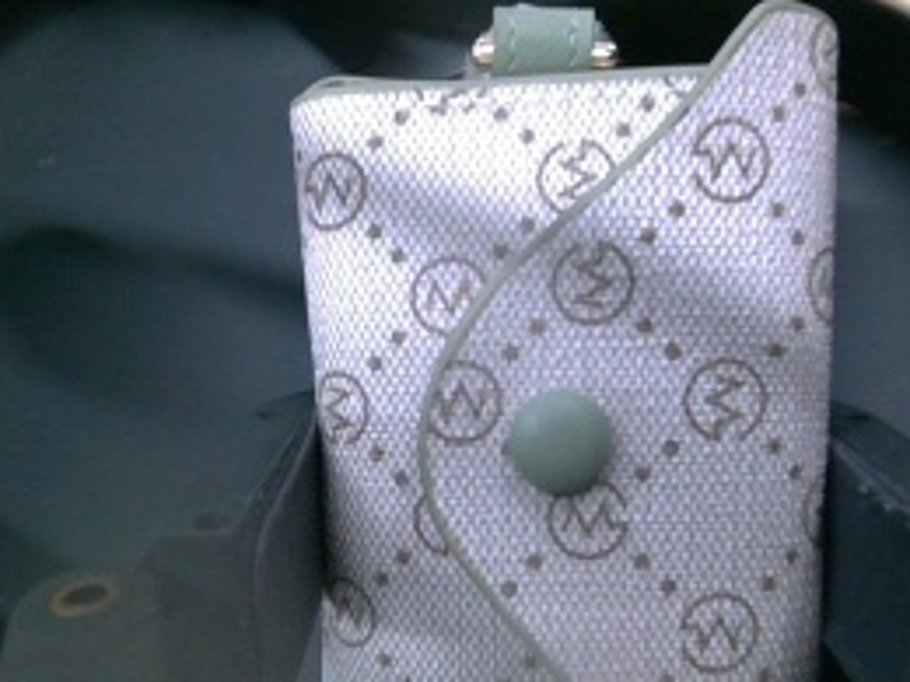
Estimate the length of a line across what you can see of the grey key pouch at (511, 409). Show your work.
True size ≈ 5.5 cm
Edges: (320, 409), (824, 409)
Size in pixels = 824 − 320 = 504 px
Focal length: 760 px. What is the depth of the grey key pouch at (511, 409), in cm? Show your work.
Distance = focal length × true size ÷ size in pixels = 760 × 5.5 ÷ 504 = 8.3 cm
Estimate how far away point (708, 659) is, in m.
0.082
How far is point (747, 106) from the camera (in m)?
0.075
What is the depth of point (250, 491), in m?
0.074
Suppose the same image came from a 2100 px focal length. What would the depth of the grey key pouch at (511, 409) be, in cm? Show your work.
Distance = focal length × true size ÷ size in pixels = 2100 × 5.5 ÷ 504 = 22.9 cm
